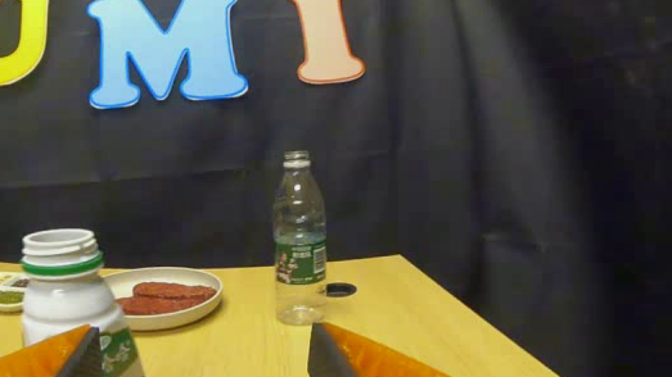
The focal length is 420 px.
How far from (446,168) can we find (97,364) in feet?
3.05

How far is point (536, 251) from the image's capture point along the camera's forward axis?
0.83 metres

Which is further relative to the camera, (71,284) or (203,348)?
(203,348)

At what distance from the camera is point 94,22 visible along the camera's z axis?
824mm

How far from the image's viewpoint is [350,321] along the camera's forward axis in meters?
0.50

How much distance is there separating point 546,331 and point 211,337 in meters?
0.71

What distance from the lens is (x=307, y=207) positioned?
0.48m

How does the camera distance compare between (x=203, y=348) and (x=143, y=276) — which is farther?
(x=143, y=276)

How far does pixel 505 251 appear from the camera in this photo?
0.88m

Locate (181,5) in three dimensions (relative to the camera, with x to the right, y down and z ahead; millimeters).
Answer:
(-345, -509, 873)

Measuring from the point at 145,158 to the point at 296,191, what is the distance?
559 mm

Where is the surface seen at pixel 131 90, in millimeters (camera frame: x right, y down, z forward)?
(-459, -261, 858)

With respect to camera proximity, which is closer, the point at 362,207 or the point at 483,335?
the point at 483,335

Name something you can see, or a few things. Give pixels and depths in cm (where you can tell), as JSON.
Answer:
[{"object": "small dark round disc", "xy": [341, 287], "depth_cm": 62.1}, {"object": "clear water bottle", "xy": [300, 240]}]

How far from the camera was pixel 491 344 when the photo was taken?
40.4 centimetres

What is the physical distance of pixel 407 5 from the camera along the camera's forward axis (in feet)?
3.25

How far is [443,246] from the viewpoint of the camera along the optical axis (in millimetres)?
984

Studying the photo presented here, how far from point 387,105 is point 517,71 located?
339mm
